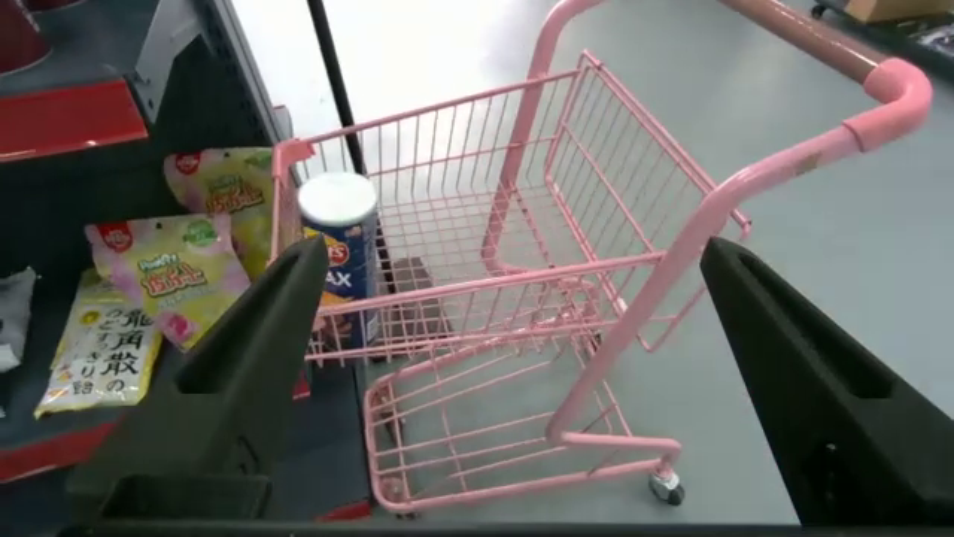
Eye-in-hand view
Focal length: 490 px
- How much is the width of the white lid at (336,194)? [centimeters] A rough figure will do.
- Around 7 cm
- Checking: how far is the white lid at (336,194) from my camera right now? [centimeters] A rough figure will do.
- Around 43 cm
